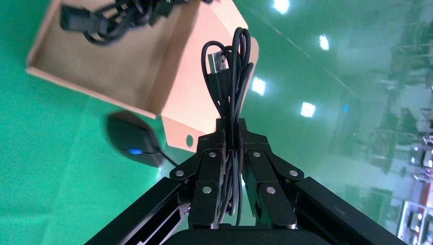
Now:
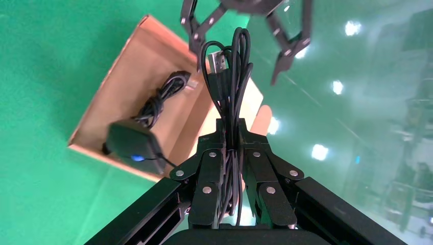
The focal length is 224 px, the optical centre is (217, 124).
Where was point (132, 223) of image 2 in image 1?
on the gripper
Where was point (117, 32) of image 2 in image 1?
out of view
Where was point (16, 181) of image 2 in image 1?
out of view
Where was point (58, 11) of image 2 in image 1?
out of view
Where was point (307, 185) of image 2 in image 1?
on the gripper
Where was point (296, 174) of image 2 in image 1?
on the gripper
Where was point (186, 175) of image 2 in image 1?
on the gripper
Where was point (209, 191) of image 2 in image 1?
on the gripper
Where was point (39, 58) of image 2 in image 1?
out of view
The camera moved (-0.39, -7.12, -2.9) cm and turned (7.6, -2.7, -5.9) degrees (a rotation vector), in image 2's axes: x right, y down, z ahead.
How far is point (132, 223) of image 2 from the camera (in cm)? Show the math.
In image 1: it moves with the camera, so can't triangulate
Estimated depth ≈ 7.5 cm
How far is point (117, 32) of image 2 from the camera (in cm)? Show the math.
In image 1: out of view, so can't triangulate
Estimated depth ≈ 37.7 cm
